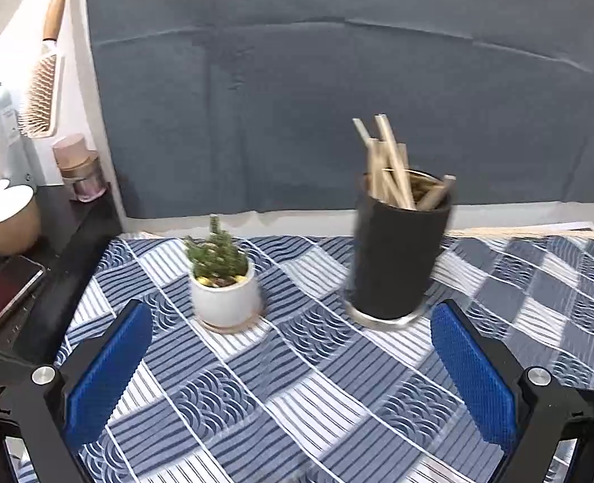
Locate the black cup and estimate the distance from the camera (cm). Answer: (x=395, y=264), 35.1 centimeters
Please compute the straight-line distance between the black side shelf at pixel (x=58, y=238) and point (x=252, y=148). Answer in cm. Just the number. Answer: 32.4
